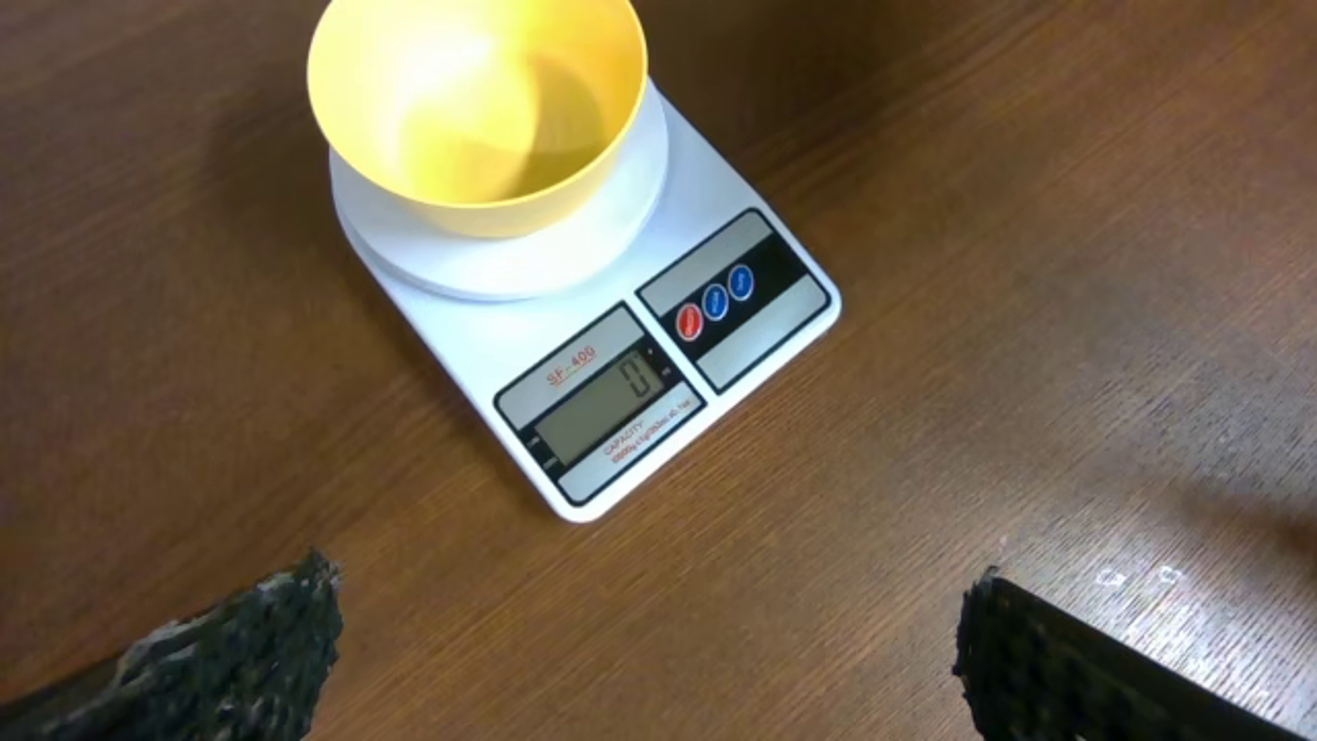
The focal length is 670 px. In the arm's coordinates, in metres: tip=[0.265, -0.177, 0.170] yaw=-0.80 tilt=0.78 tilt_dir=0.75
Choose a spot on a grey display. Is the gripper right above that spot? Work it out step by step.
Grey display: at (624, 387)
Going straight down, the gripper lands at: (645, 601)
Error right in the image: about -0.010 m
Error up in the image: about 0.083 m
Image right, in the arm's axes = (cos(yaw), sin(yaw)) = (cos(-0.80), sin(-0.80)) = (0.697, -0.717)
Image up, in the arm's axes = (-sin(yaw), cos(yaw)) = (0.717, 0.697)
Move = error right * image right + error up * image up = -0.010 * (0.697, -0.717) + 0.083 * (0.717, 0.697) = (0.053, 0.065) m
Goal = tip + move = (0.265, -0.177) + (0.053, 0.065) = (0.318, -0.112) m
Distance to move = sqrt(0.053^2 + 0.065^2) = 0.084 m
Lined up (within 0.02 m)? 0.084 >= 0.02, so no
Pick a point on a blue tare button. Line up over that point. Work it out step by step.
Blue tare button: at (743, 278)
Going straight down, the gripper lands at: (645, 601)
Error right in the image: about 0.040 m
Error up in the image: about 0.131 m
Image right, in the arm's axes = (cos(yaw), sin(yaw)) = (cos(-0.80), sin(-0.80)) = (0.697, -0.717)
Image up, in the arm's axes = (-sin(yaw), cos(yaw)) = (0.717, 0.697)
Move = error right * image right + error up * image up = 0.040 * (0.697, -0.717) + 0.131 * (0.717, 0.697) = (0.122, 0.063) m
Goal = tip + move = (0.265, -0.177) + (0.122, 0.063) = (0.387, -0.114) m
Distance to move = sqrt(0.122^2 + 0.063^2) = 0.137 m
Lined up already (within 0.02 m)? 0.137 >= 0.02, so no
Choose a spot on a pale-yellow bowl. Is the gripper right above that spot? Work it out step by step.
Pale-yellow bowl: at (478, 93)
Going straight down, the gripper lands at: (645, 601)
Error right in the image: about -0.075 m
Error up in the image: about 0.203 m
Image right, in the arm's axes = (cos(yaw), sin(yaw)) = (cos(-0.80), sin(-0.80)) = (0.697, -0.717)
Image up, in the arm's axes = (-sin(yaw), cos(yaw)) = (0.717, 0.697)
Move = error right * image right + error up * image up = -0.075 * (0.697, -0.717) + 0.203 * (0.717, 0.697) = (0.093, 0.195) m
Goal = tip + move = (0.265, -0.177) + (0.093, 0.195) = (0.358, 0.018) m
Distance to move = sqrt(0.093^2 + 0.195^2) = 0.216 m
Lined up (within 0.02 m)? 0.216 >= 0.02, so no
